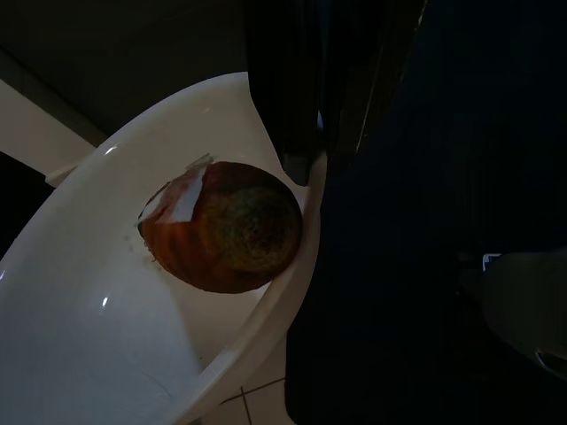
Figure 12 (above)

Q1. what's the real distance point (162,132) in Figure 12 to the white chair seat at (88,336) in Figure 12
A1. About 10.4 centimetres apart.

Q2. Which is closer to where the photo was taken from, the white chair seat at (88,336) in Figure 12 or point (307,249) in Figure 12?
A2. I'd say point (307,249) in Figure 12.

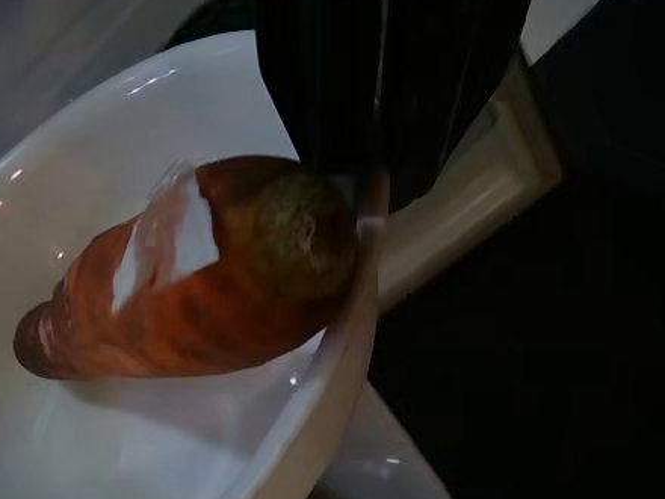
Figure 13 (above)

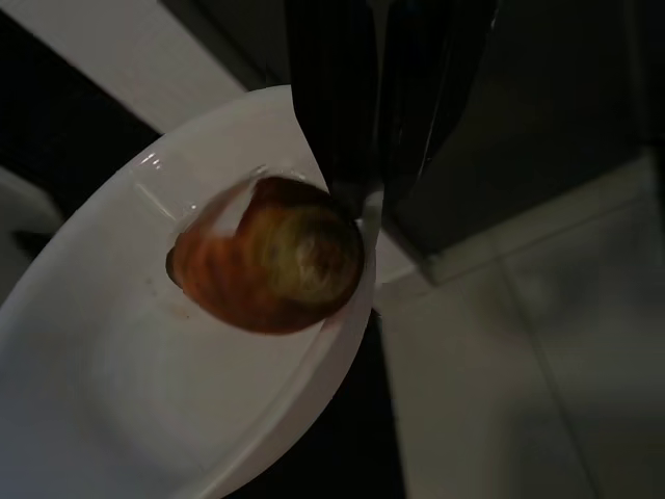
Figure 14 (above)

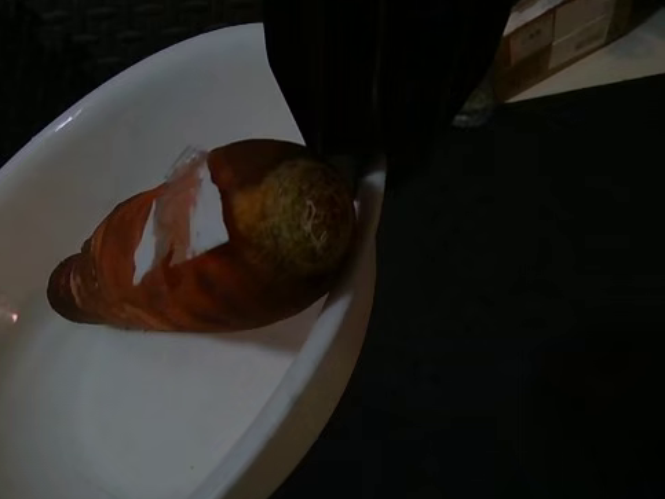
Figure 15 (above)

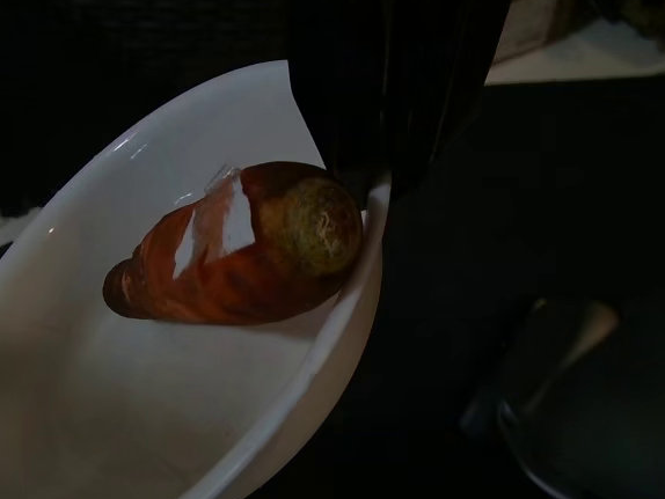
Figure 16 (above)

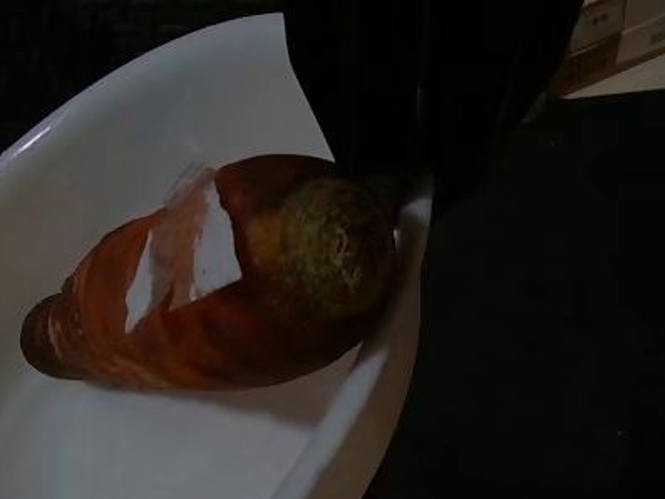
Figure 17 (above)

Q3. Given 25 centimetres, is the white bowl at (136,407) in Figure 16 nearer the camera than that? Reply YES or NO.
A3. YES.

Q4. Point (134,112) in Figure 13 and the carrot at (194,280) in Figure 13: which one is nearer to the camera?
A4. The carrot at (194,280) in Figure 13 is closest.

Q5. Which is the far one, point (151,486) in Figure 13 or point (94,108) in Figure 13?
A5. Point (94,108) in Figure 13 is farther.

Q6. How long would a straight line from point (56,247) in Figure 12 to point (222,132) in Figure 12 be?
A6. About 10.2 centimetres apart.

